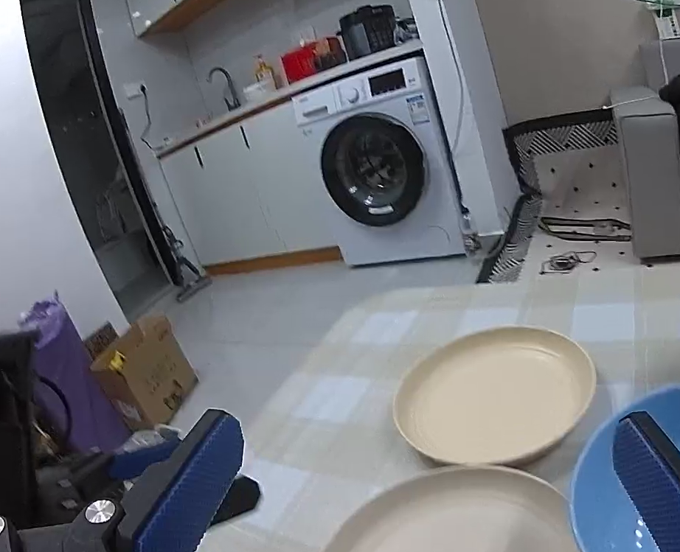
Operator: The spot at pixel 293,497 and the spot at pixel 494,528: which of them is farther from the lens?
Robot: the spot at pixel 293,497
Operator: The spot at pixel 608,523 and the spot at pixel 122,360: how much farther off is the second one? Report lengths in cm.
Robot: 121 centimeters
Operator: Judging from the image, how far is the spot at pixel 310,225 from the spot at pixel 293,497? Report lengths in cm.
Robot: 198 centimeters
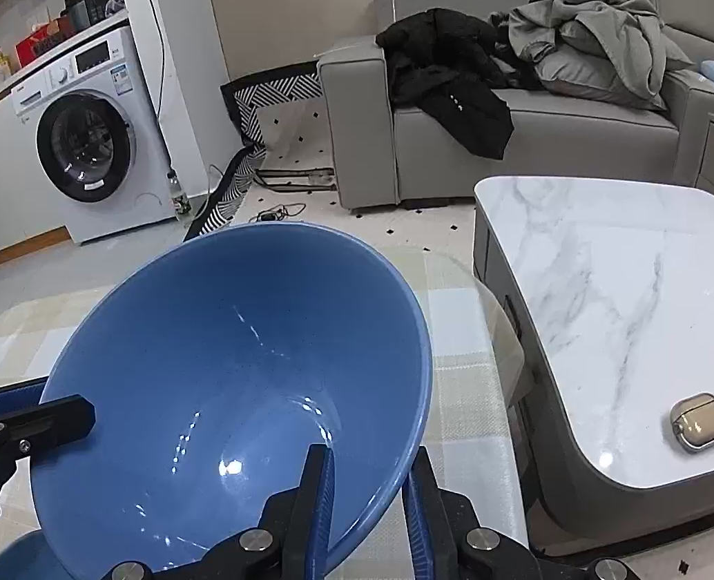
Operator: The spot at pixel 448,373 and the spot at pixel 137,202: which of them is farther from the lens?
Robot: the spot at pixel 137,202
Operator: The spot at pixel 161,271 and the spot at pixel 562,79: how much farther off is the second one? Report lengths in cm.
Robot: 101 centimeters
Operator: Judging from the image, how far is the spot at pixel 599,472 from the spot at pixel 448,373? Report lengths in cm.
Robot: 18 centimeters
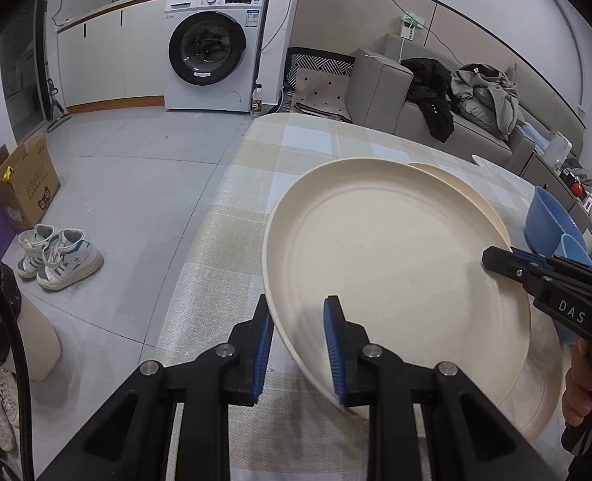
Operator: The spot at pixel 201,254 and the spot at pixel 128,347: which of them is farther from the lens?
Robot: the spot at pixel 128,347
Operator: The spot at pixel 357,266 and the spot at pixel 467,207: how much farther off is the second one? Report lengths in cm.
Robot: 3 centimeters
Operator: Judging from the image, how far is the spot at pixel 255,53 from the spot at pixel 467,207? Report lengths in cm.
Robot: 172 centimeters
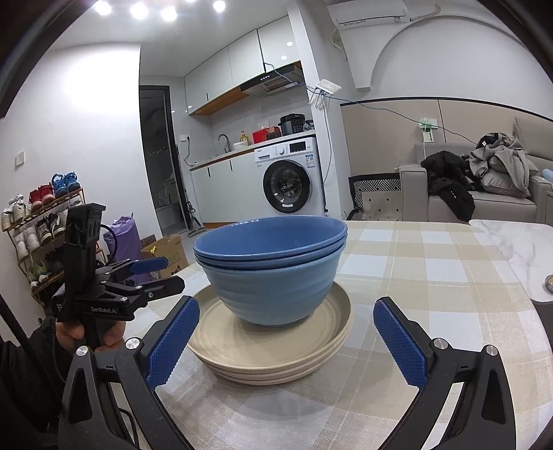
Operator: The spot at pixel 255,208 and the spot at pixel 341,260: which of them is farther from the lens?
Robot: the spot at pixel 255,208
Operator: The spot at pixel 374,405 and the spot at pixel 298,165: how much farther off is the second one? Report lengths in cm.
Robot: 163 centimeters
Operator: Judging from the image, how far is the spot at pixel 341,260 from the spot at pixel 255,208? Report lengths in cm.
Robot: 201 centimeters
